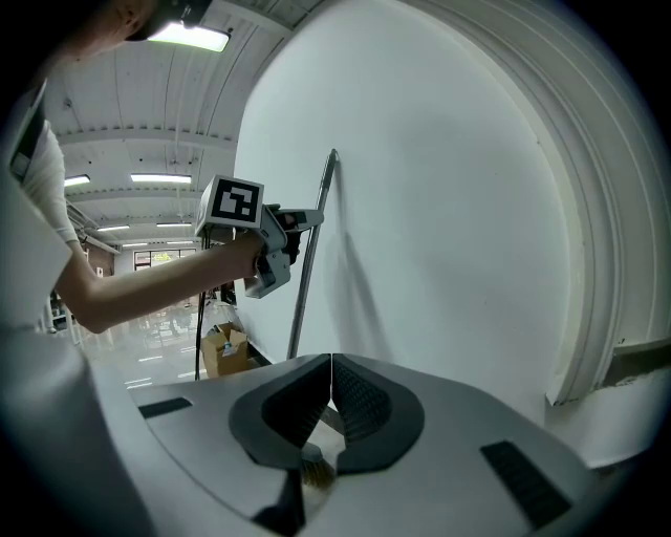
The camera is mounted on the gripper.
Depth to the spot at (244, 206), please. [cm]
16.9
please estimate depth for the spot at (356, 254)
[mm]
317
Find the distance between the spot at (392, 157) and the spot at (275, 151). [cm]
55.5
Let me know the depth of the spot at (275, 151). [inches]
21.7
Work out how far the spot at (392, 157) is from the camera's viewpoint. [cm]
24.2
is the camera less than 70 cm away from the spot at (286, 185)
yes
